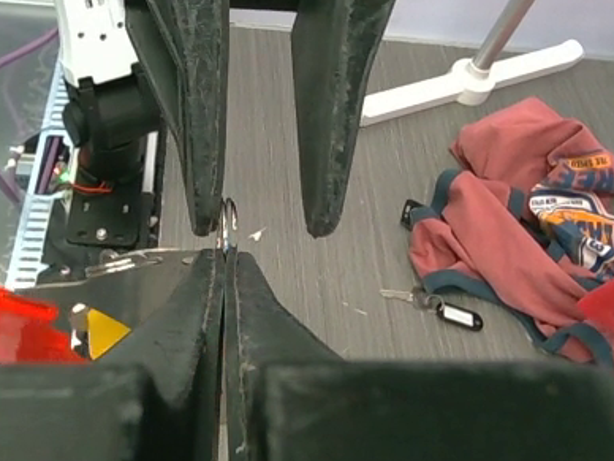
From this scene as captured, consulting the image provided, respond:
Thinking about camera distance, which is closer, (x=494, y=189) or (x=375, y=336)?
(x=375, y=336)

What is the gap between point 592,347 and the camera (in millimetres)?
582

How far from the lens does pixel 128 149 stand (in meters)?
0.582

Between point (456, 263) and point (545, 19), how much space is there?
467 millimetres

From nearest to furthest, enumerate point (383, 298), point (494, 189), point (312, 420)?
1. point (312, 420)
2. point (383, 298)
3. point (494, 189)

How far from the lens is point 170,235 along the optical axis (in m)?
0.617

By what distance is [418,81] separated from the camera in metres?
0.812

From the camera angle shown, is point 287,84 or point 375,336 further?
point 287,84

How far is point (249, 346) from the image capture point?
0.087 m

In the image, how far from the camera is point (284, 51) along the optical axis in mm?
794

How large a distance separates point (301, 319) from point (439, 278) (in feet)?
0.455

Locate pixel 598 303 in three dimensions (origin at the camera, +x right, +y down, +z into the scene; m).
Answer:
(0.226, 0.056, 0.516)

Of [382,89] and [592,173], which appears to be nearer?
[592,173]

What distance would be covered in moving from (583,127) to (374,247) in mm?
241

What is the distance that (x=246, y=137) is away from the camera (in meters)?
0.705

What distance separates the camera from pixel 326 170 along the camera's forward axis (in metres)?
0.150

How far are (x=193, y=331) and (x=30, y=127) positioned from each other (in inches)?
25.11

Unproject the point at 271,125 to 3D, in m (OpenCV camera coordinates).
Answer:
(-0.042, -0.122, 0.722)

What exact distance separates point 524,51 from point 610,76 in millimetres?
117

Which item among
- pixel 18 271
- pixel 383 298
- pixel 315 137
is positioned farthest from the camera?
pixel 383 298

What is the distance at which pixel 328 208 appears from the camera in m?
0.154

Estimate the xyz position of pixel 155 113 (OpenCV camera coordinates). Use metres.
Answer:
(-0.135, -0.105, 0.540)

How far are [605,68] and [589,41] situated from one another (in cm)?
7.8
